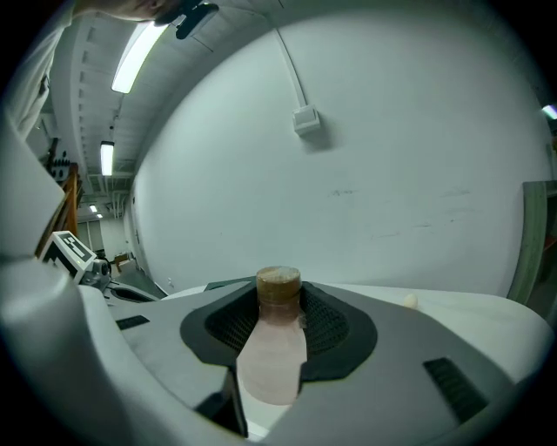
[request] What is the distance between the camera and the spot at x=188, y=156?
[reply] roughly 748 mm
[request] the spot at x=323, y=256 or the spot at x=172, y=200 nearer to camera
[reply] the spot at x=323, y=256
[request] Range to the spot at x=379, y=280?
[reply] roughly 359 mm
[request] distance the spot at x=379, y=280 and the spot at x=282, y=287
[reply] roughly 457 mm
